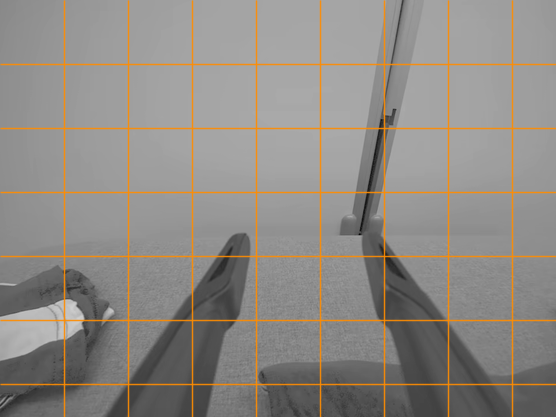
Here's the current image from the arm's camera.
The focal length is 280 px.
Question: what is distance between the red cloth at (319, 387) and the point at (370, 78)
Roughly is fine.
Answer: about 597 millimeters

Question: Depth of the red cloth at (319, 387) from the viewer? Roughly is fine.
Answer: about 159 millimeters

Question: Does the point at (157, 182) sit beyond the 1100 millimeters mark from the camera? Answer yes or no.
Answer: no

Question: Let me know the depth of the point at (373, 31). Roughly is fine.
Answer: about 548 millimeters

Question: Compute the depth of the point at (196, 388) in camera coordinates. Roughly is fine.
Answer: about 62 millimeters

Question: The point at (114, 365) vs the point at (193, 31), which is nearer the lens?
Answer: the point at (114, 365)

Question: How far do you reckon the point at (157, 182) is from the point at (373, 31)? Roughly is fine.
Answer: about 559 millimeters

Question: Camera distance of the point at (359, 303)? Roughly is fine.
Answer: about 267 millimeters

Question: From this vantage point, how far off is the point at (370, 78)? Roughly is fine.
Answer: about 587 millimeters

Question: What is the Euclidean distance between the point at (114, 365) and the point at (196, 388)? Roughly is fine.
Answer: about 204 millimeters

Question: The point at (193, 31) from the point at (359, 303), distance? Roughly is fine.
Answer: about 558 millimeters

